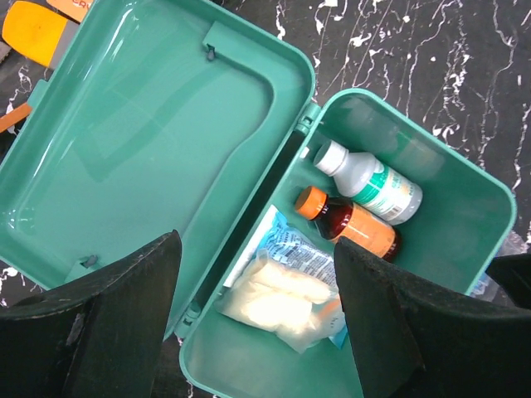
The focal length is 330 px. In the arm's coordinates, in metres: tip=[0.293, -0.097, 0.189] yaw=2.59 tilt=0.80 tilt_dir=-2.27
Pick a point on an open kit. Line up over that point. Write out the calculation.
Open kit: at (149, 123)
Spot straight below the gripper: (243, 222)
Gap right in the image ≈ -0.064 m
Gap up in the image ≈ 0.068 m
Image right, in the arm's axes = (cos(yaw), sin(yaw)) = (cos(2.59), sin(2.59)) = (-0.852, 0.524)
Image up, in the arm's axes = (-sin(yaw), cos(yaw)) = (-0.524, -0.852)
Move = gap right × image right + gap up × image up = -0.064 × (-0.852, 0.524) + 0.068 × (-0.524, -0.852) = (0.019, -0.091) m
Goal = tip + move = (0.293, -0.097) + (0.019, -0.091) = (0.312, -0.188) m
Distance to move = √(0.019² + (-0.091)²) = 0.093 m
Lined up to begin with (within 0.02 m)? 0.093 ≥ 0.02, so no
